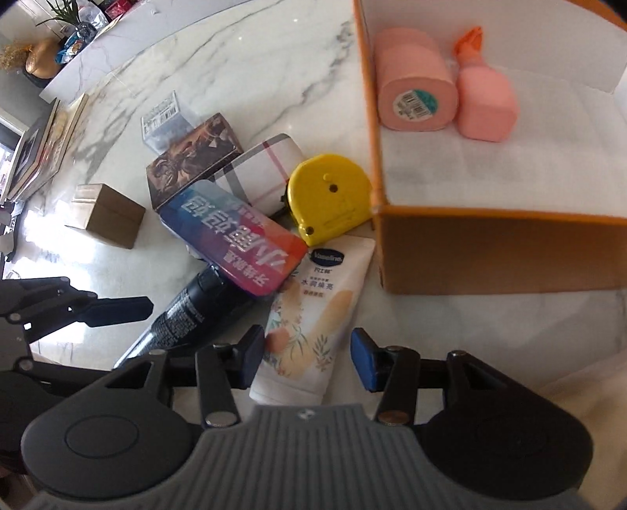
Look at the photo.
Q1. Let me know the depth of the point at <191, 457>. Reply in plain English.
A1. 4.3 centimetres.

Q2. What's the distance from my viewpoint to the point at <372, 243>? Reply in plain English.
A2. Close to 19.0 centimetres.

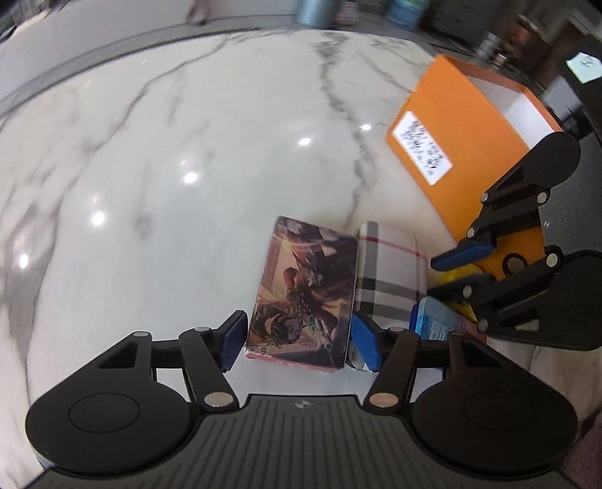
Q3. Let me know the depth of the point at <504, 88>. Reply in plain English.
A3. 27.1 centimetres.

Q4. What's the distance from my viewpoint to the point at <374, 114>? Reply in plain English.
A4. Close to 29.7 centimetres.

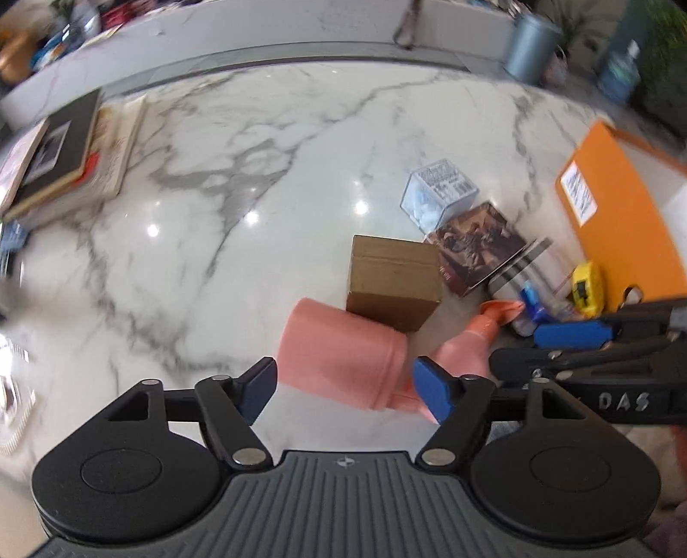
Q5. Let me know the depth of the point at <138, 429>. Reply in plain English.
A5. 6.0 centimetres.

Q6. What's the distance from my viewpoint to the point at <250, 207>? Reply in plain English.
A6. Close to 29.6 centimetres.

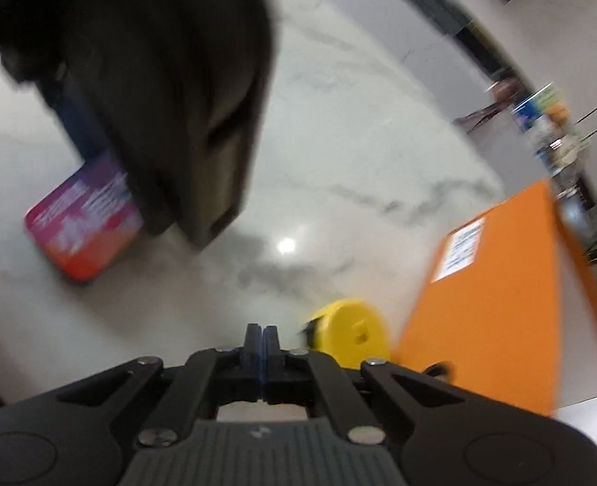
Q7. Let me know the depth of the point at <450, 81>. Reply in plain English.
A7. 146.8 centimetres.

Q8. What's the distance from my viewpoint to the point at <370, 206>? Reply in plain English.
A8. Close to 27.9 centimetres.

